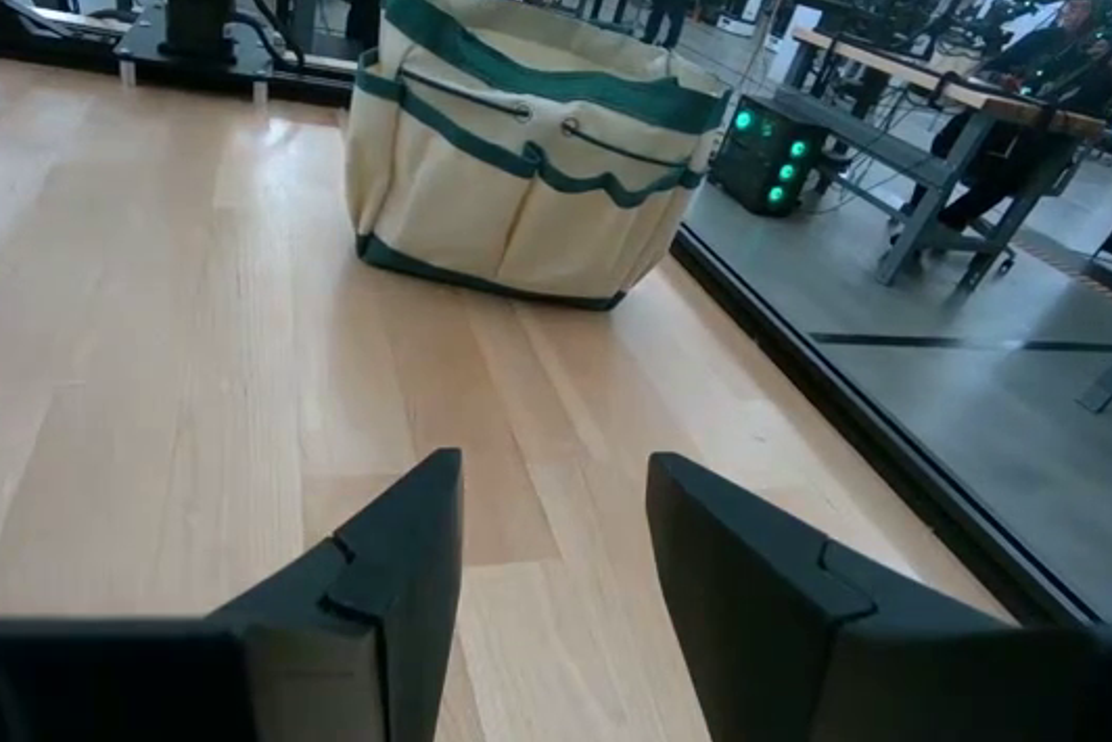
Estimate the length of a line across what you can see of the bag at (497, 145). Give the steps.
True size: about 19.1 cm
Edge pixels: (349, 110), (693, 192)
Apparent size = sqrt((693 - 349)^2 + (192 - 110)^2) = 354 px
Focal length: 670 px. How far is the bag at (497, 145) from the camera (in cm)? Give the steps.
Depth = focal length * true size / apparent size = 670 * 19.1 / 354 = 36.1 cm
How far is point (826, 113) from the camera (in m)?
3.041
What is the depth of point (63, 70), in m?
0.565
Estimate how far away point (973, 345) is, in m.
2.652
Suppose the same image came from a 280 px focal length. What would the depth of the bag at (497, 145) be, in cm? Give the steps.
Depth = focal length * true size / apparent size = 280 * 19.1 / 354 = 15.1 cm
